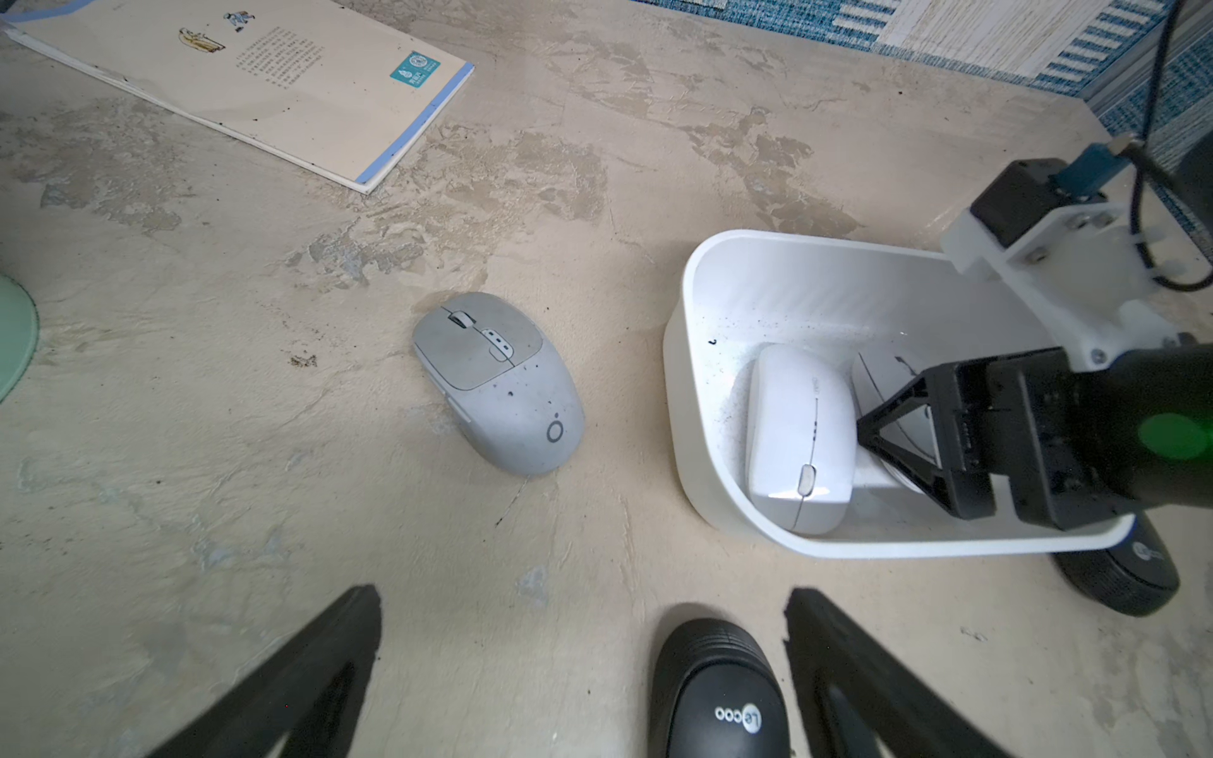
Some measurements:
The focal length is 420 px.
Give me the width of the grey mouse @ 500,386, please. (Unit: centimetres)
Just about 6.0 centimetres.
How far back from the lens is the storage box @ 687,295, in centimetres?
It's 21.4 centimetres away.
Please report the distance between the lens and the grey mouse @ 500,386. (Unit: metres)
0.205 metres or so.
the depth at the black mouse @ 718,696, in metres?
I'd say 0.177 metres.
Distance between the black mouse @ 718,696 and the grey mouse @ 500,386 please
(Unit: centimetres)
Close to 15.7 centimetres.
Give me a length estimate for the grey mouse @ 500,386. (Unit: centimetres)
close to 10.7 centimetres
